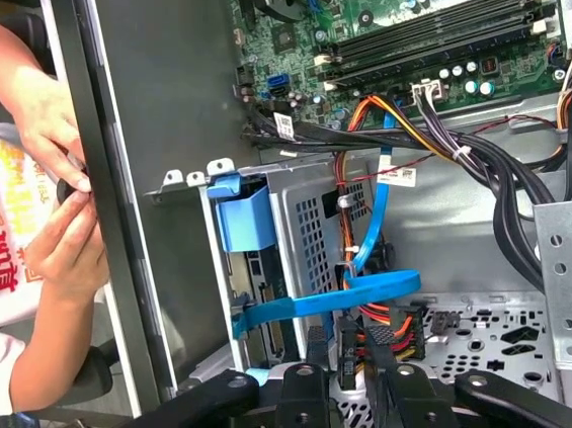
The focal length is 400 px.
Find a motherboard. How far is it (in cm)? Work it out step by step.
Location: (342, 22)
Edges: (234, 35), (562, 35)
Apparent size = 562 − 234 = 328 px
Actual size ≈ 24.9 cm
Depth = focal length × actual size ÷ apparent size = 400 × 24.9 ÷ 328 = 30.4 cm
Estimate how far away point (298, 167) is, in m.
0.23
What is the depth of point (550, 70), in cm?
25.2
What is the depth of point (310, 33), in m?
0.32
